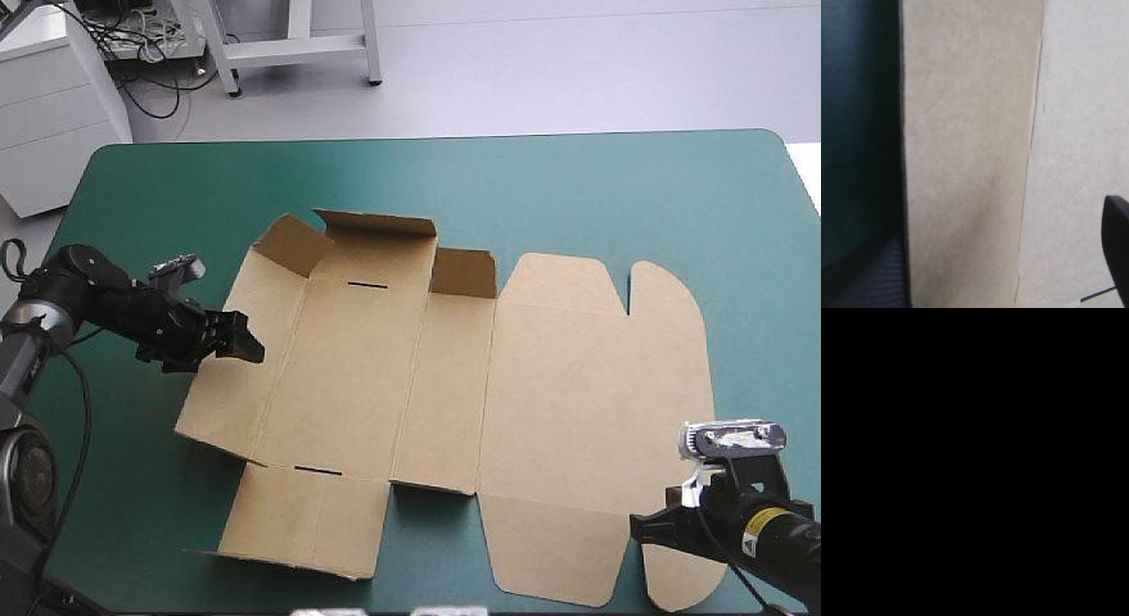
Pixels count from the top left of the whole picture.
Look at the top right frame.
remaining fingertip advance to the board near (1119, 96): 10.5 centimetres
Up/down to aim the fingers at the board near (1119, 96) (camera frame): up
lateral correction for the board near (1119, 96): right
